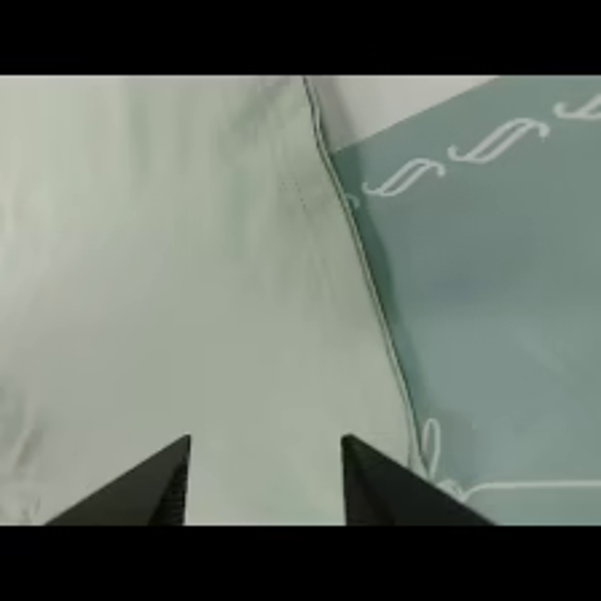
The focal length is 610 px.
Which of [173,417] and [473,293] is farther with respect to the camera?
[173,417]

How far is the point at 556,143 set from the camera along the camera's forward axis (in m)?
0.19

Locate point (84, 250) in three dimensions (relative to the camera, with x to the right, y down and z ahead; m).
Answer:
(-0.103, -0.049, 0.360)

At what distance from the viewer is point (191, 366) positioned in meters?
0.32

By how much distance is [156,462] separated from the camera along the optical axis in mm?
166

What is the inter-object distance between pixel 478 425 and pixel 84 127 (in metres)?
0.25

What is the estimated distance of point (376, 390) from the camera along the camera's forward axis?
252 millimetres

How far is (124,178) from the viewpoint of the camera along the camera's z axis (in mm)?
324

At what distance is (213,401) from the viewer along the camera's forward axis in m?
0.32

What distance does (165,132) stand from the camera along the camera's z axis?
301 mm

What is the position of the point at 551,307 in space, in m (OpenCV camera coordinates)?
(0.096, -0.009, 0.204)

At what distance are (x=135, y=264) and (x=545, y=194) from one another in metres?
0.21

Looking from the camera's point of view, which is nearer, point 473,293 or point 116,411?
point 473,293

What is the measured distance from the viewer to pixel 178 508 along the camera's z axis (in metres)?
0.17

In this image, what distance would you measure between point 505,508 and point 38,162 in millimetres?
313

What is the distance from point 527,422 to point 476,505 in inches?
1.61

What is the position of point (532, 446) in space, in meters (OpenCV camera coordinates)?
(0.096, 0.040, 0.217)

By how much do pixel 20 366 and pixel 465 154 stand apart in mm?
334

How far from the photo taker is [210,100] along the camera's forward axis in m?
0.28

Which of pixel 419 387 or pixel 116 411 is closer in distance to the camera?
pixel 419 387

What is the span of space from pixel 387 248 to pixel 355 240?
0.045 feet
